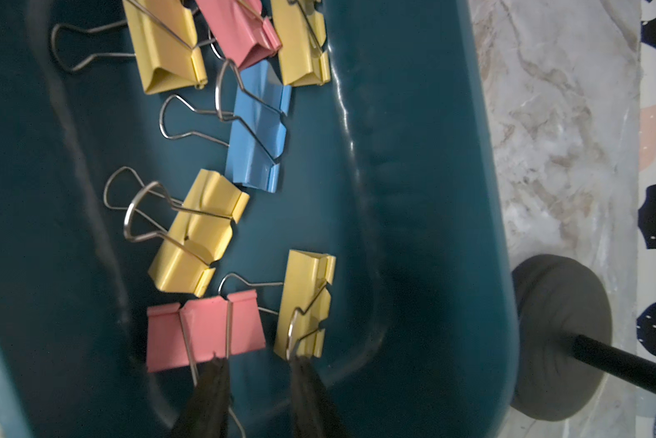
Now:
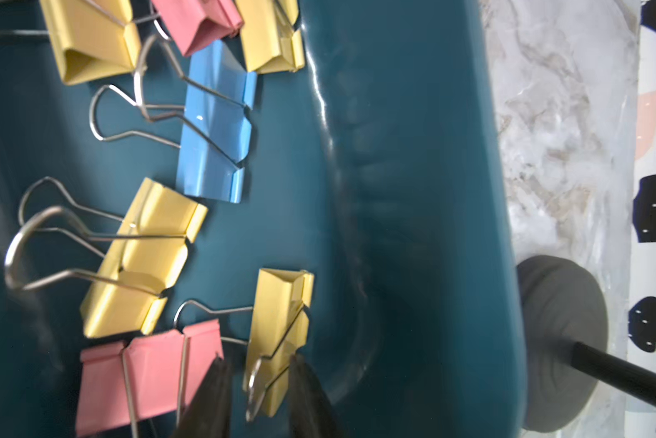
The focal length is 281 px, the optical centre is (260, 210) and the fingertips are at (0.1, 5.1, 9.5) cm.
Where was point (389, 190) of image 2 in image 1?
[401, 185]
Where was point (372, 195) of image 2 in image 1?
[386, 189]
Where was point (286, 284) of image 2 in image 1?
[314, 261]
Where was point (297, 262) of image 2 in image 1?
[321, 246]
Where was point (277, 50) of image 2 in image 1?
[310, 68]
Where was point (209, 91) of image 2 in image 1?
[258, 99]
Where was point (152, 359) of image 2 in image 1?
[202, 318]
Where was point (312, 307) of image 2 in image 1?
[333, 285]
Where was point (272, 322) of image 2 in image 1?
[301, 294]
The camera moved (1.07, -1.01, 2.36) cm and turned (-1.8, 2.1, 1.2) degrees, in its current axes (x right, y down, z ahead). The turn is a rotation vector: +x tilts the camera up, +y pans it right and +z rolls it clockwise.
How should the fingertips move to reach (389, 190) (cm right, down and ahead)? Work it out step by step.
In image 1: (401, 185)
Lens distortion: small
With the camera's turn undone = (401, 185) rotated by (1.8, -2.1, -1.2) degrees = (388, 174)
Disparity in y = 174 - 190 = -16 px
Pixels from centre = 174 - 210 = -36 px
Depth = (focal length · move down - pixels from centre · move ahead) / disparity = (281 · (-1.01) - (-36) · 2.36) / (-16) = (-283.81 - (-84.96)) / (-16) = -198.85 / (-16) = 12.4 cm
Right of the camera = (x - centre x) · depth / focal length = (389 - 260) · 12.4 / 281 = 5.7 cm
Down from the camera = (y - centre y) · depth / focal length = (190 - 210) · 12.4 / 281 = -0.9 cm
Offset = (right, down, depth) - fingertips = (5.7, -0.9, 12.4) - (0.1, 5.1, 9.5) = (5.6, -6.0, 2.9) cm
Would closing now pinch that exact spot? no
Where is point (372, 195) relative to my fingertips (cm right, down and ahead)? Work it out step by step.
In image 1: (386, 189)
Lens distortion: small
With the camera's turn undone = (386, 189) rotated by (1.8, -2.1, -1.2) degrees = (374, 178)
Disparity in y = 178 - 195 = -17 px
Pixels from centre = 178 - 210 = -32 px
Depth = (focal length · move down - pixels from centre · move ahead) / disparity = (281 · (-1.01) - (-32) · 2.36) / (-17) = (-283.81 - (-75.52)) / (-17) = -208.29 / (-17) = 12.3 cm
Right of the camera = (x - centre x) · depth / focal length = (372 - 260) · 12.3 / 281 = 4.9 cm
Down from the camera = (y - centre y) · depth / focal length = (195 - 210) · 12.3 / 281 = -0.7 cm
Offset = (right, down, depth) - fingertips = (4.9, -0.7, 12.3) - (0.1, 5.1, 9.5) = (4.8, -5.8, 2.8) cm
Would closing now pinch that exact spot? no
